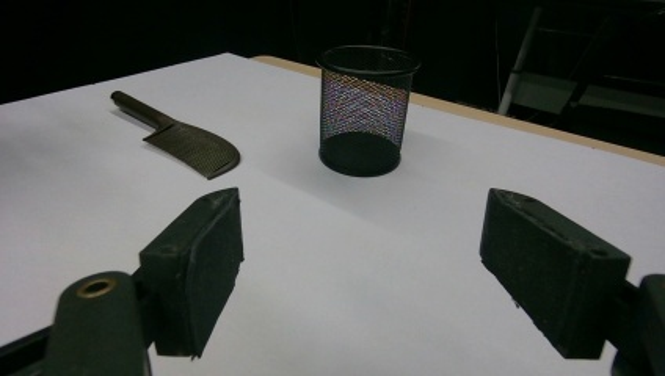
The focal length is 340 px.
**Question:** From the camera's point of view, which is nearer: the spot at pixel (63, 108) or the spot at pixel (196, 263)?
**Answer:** The spot at pixel (196, 263)

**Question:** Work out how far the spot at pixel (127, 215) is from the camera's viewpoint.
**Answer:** 26.4cm

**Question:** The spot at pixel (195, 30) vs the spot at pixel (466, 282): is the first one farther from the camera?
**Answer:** Yes

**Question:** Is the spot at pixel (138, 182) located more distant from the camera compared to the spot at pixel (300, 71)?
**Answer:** No

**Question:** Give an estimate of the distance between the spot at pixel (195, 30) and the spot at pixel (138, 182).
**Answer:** 132.2cm

